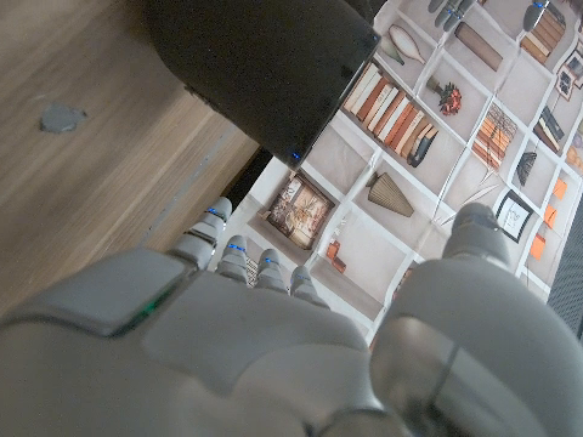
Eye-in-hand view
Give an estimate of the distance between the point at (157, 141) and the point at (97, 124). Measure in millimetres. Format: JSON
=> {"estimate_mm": 69}
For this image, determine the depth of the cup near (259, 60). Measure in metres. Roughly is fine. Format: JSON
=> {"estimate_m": 0.14}
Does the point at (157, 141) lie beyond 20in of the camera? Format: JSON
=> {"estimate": false}
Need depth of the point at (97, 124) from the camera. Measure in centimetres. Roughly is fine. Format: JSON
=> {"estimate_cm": 17}
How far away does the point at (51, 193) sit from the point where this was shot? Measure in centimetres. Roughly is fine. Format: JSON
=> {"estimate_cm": 18}
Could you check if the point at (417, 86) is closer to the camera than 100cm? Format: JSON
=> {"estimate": true}
